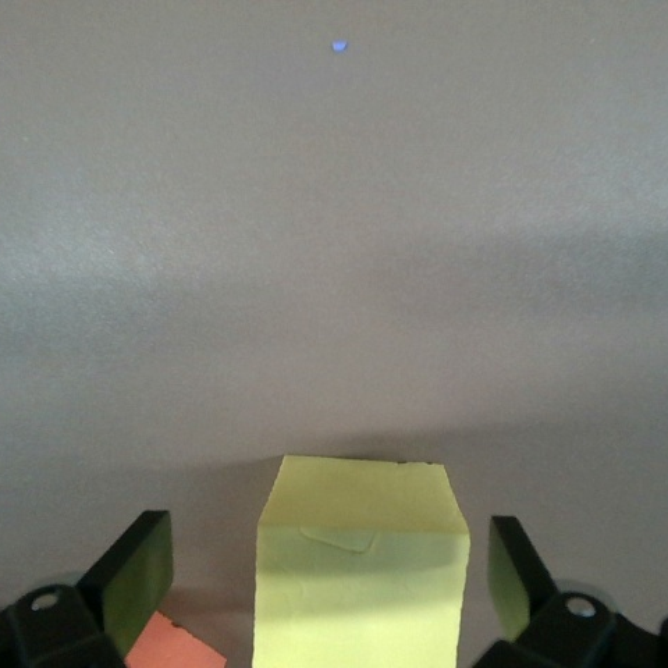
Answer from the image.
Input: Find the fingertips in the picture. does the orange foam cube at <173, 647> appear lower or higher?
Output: Lower
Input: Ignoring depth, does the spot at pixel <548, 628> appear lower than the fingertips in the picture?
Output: Yes
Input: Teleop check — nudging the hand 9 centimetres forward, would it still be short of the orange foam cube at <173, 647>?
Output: No
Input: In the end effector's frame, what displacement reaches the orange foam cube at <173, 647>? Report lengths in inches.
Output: 2.7 inches left; 2.6 inches down; 1.8 inches forward
